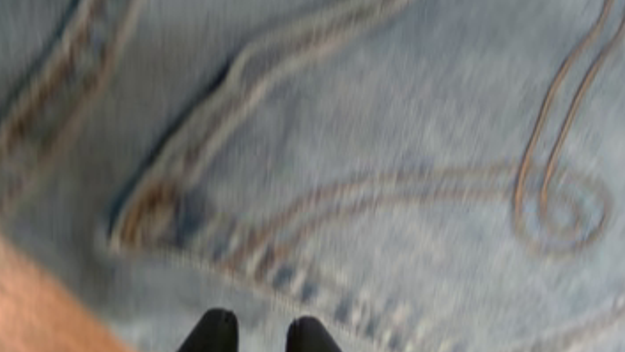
(1) Which one is more in the foreground, the spot at (x=262, y=122) or the spot at (x=420, y=197)?
Solution: spot at (x=262, y=122)
(2) Range to the spot at (x=493, y=285) (m)? No need to be exact. Leave out the unit.
Solution: 0.20
(3) Is the distance from the camera to the spot at (x=486, y=218) smaller than the distance from the camera to the spot at (x=64, y=179)?
Solution: no
(4) Check: the denim near (x=459, y=82) nearer than 0.08 m to camera?
Solution: no
(5) The spot at (x=316, y=301) — depth (m)? No need to be exact. Leave out the unit.
Solution: 0.18
(6) In this photo, does the spot at (x=489, y=6) lie less than 0.1 m from the point the shot was taken from?
Solution: no
